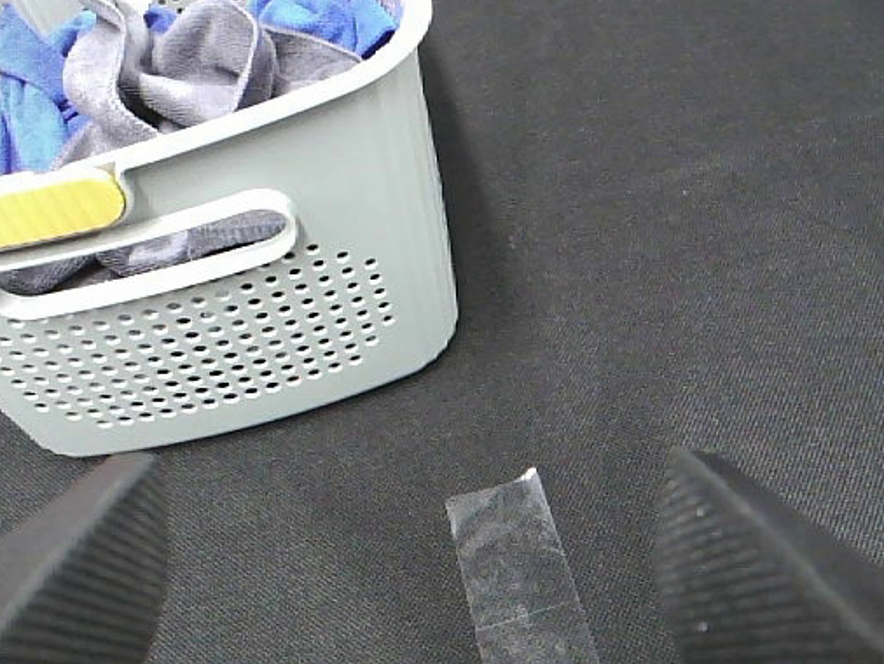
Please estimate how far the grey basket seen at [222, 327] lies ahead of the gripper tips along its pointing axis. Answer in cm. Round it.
23 centimeters
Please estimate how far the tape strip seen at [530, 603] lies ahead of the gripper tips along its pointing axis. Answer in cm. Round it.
19 centimeters
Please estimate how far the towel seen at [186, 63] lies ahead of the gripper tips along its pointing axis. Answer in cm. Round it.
40 centimeters
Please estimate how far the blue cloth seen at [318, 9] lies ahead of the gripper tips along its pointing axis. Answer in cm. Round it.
44 centimeters
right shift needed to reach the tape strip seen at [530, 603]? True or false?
true
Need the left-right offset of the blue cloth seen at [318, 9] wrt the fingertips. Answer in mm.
48 millimeters to the left
